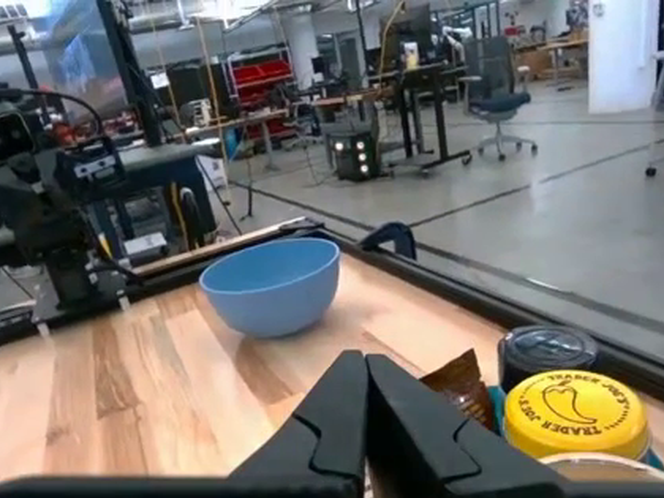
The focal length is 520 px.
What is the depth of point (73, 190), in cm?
52.9
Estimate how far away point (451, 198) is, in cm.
424.8
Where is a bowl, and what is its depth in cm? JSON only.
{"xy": [277, 271], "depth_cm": 61.6}
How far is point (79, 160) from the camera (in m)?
0.546
